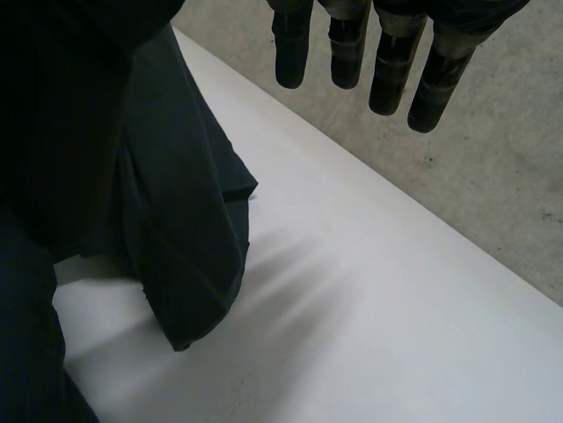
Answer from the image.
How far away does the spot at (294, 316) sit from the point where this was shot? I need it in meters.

0.251

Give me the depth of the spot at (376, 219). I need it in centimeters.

48.4

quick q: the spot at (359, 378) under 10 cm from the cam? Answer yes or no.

no

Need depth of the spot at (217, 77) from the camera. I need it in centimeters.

70.0

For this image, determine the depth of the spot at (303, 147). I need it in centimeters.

59.1

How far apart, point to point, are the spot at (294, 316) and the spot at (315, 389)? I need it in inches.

2.1

